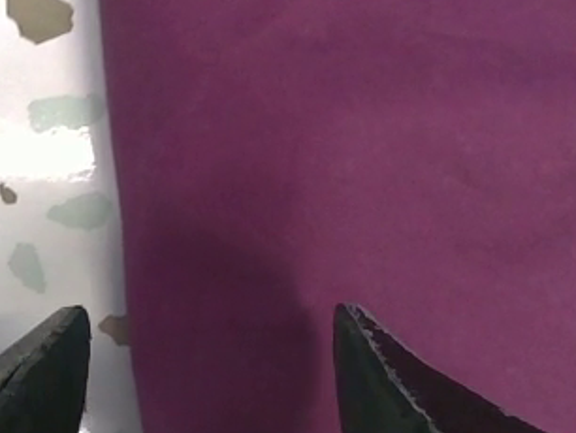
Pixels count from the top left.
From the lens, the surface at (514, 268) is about 21.8 cm away.
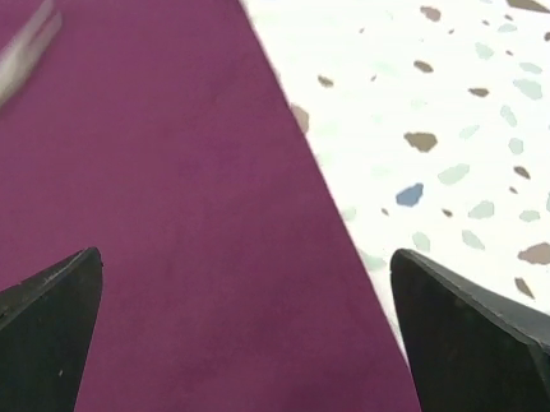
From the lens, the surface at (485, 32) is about 34.7 cm away.
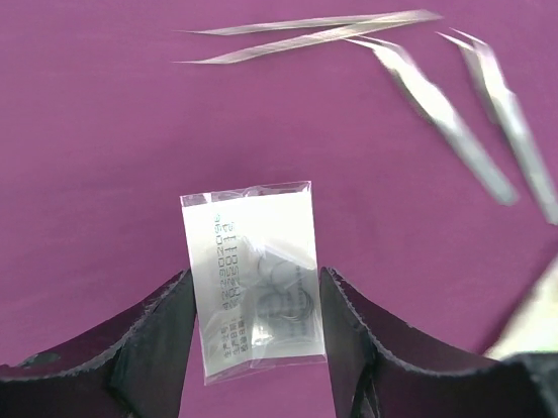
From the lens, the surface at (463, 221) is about 20.8 cm away.
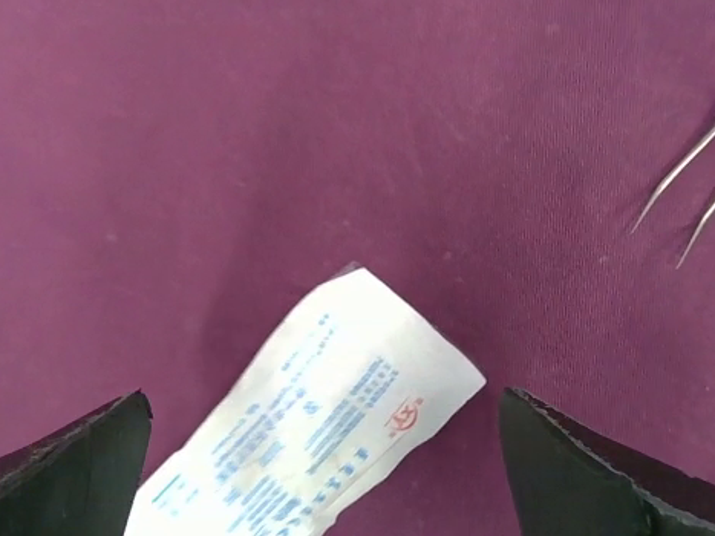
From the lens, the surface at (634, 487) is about 8.3 cm away.
